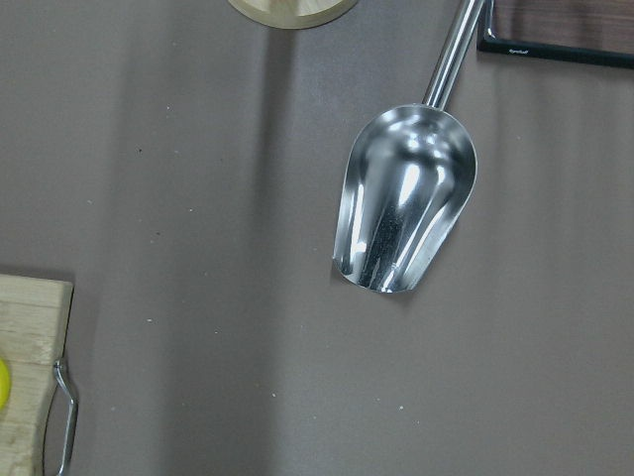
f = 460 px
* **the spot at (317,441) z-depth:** 36cm
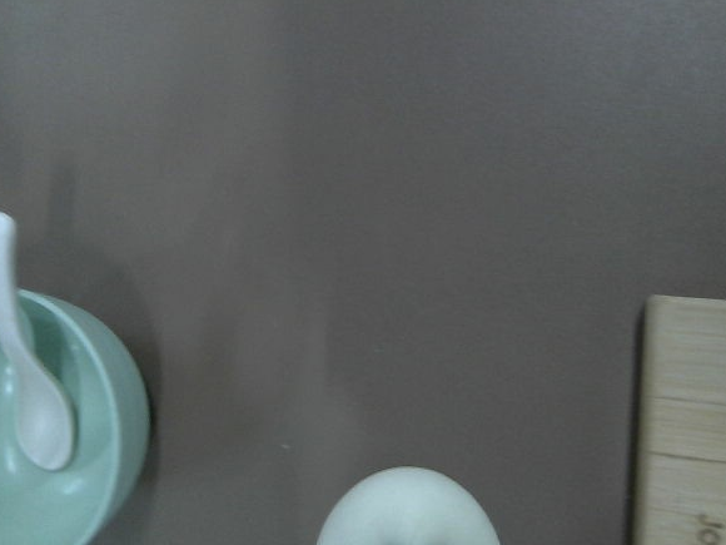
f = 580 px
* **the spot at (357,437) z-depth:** 28cm
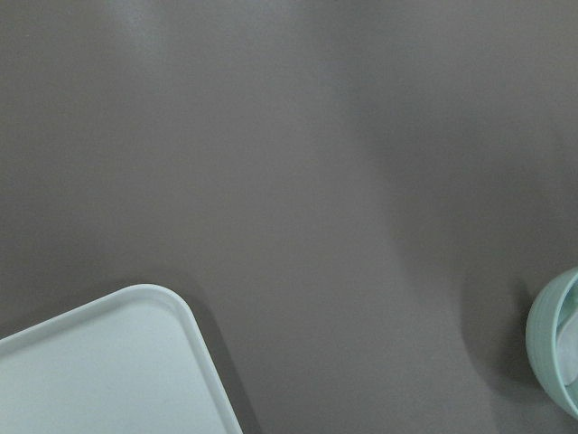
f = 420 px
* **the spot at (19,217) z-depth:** 28cm
